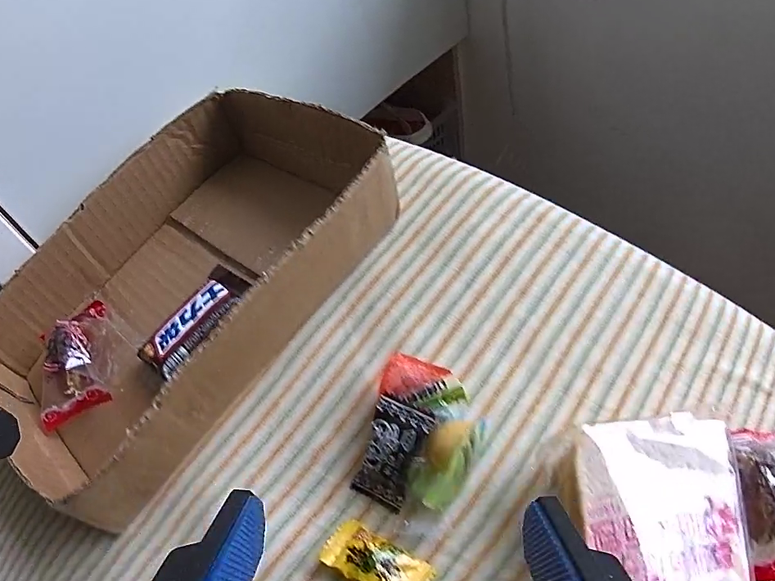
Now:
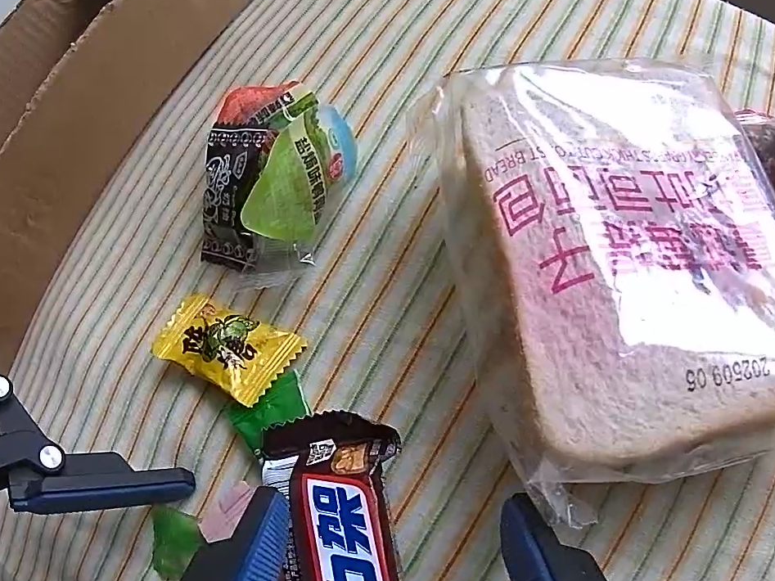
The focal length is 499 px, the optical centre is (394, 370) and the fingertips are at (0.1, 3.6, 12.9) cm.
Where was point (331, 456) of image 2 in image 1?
out of view
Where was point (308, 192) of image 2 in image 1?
[456, 473]
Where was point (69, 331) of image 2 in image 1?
[212, 505]
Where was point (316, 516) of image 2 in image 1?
out of view
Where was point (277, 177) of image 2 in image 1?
[444, 465]
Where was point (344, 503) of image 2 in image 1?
out of view
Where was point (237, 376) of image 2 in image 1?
out of view
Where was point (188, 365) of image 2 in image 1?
[345, 572]
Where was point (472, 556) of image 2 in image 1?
out of view
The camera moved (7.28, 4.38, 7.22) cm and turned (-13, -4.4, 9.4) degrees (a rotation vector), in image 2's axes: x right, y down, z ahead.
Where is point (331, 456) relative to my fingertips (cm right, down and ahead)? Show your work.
Match in image 1: out of view, so can't triangulate
Depth ≈ 12.4 cm
Right of the camera = (x − centre x) × depth ÷ focal length = (331 − 394) × 12.4 ÷ 499 = -1.6 cm
Down from the camera = (y − centre y) × depth ÷ focal length = (456 − 370) × 12.4 ÷ 499 = 2.1 cm
Offset = (right, down, depth) − fingertips = (-1.6, 2.1, 12.4) − (0.1, 3.6, 12.9) = (-1.7, -1.5, -0.5) cm
Would the fingertips close on that exact spot? maybe
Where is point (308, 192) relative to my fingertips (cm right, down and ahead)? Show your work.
Match in image 1: (456, 473)
Lens distortion: small
With the camera's turn undone = (456, 473) rotated by (13, 4.4, -9.4) degrees = (501, 345)
Parallax in x = 501 − 308 = 193 px
Pixels from centre = 501 − 394 = 107 px
Depth = (focal length × move right − pixels from centre × move ahead) ÷ parallax = (499 × 7.28 − 107 × 7.22) ÷ 193 = (3632.72 − 772.54) ÷ 193 = 2860.18 ÷ 193 = 14.8 cm
Right of the camera ≈ -2.7 cm
Down from the camera ≈ -5.6 cm
Offset = (right, down, depth) − fingertips = (-2.7, -5.6, 14.8) − (0.1, 3.6, 12.9) = (-2.8, -9.2, 1.9) cm
Would the fingertips close on that exact spot? no
